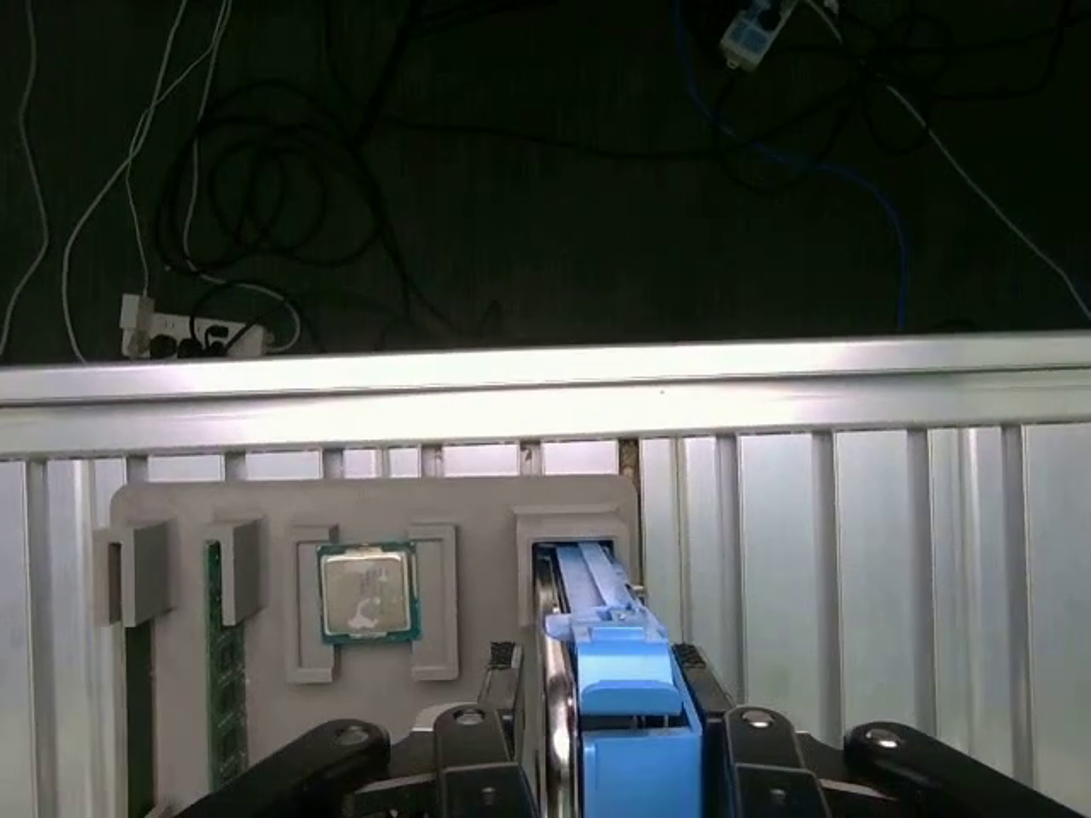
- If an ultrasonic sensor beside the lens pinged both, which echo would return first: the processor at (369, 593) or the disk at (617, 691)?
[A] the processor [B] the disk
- B
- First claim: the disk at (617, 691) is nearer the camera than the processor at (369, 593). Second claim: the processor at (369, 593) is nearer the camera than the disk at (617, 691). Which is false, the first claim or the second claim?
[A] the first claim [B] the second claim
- B
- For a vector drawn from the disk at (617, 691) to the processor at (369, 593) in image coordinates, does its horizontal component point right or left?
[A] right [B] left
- B
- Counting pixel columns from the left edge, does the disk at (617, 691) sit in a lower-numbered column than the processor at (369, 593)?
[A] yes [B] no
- B
